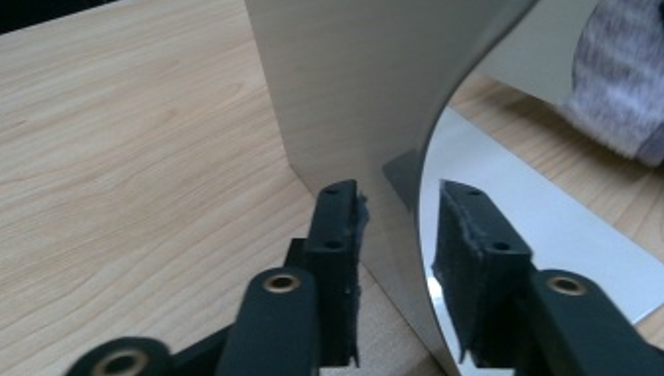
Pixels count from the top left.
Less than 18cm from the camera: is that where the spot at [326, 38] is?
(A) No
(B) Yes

(B) Yes

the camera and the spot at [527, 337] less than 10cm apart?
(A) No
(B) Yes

(B) Yes

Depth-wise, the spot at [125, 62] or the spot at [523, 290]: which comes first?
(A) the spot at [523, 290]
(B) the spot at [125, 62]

(A) the spot at [523, 290]

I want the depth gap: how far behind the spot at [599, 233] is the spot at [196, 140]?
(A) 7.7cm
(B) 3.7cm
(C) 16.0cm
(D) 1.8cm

(A) 7.7cm

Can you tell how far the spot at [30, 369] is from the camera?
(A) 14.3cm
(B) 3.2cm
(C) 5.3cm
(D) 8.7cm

(A) 14.3cm

